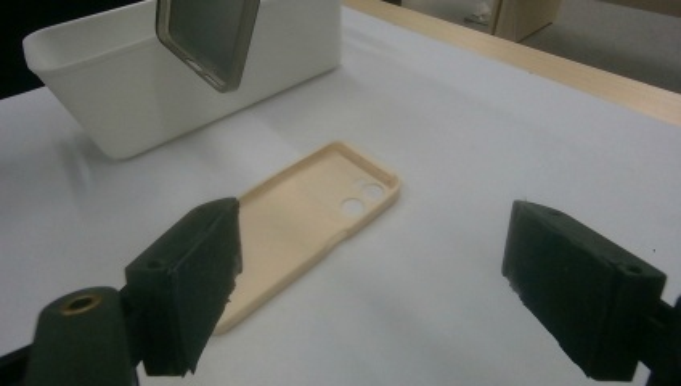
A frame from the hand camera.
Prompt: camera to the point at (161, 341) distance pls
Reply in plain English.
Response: Somewhere near 6.6 cm.

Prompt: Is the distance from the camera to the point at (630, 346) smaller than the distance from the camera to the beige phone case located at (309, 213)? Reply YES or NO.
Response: YES

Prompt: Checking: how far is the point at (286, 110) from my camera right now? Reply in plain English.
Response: Looks like 35.0 cm.

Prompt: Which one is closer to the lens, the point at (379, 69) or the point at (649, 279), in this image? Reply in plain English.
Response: The closer one is the point at (649, 279).

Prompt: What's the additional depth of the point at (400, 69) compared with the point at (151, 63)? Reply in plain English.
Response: It's 10.9 cm farther away.

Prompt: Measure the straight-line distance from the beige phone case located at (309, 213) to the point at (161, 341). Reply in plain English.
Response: Close to 19.1 cm.

